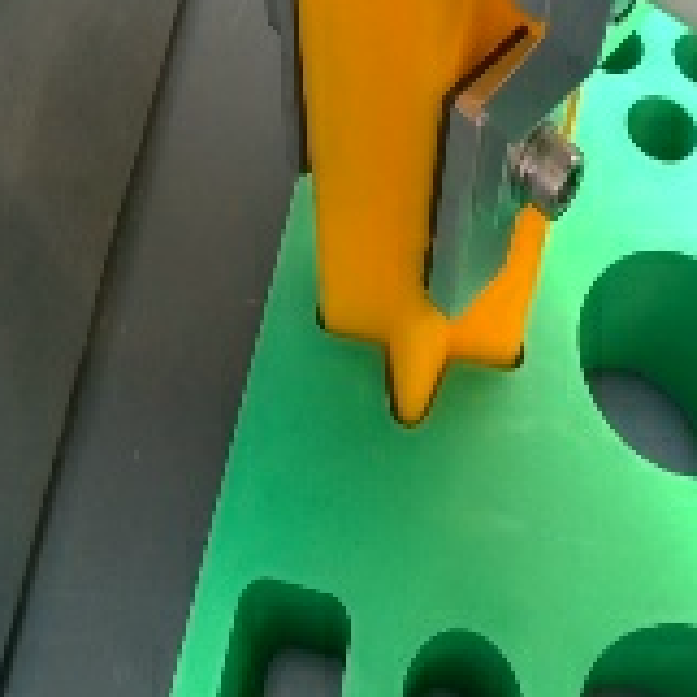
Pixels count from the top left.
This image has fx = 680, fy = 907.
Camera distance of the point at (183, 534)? The distance between the camera and the point at (183, 534) comes out to 21.6 cm.
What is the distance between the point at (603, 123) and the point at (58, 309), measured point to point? Measured in 3D, the distance from the point at (603, 123) to the point at (58, 309) is 18.4 cm.
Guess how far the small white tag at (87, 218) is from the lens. I can't see the small white tag here.
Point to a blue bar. I don't see a blue bar.
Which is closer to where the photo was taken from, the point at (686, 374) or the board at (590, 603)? The nearer to the camera, of the point at (686, 374) and the board at (590, 603), is the board at (590, 603).
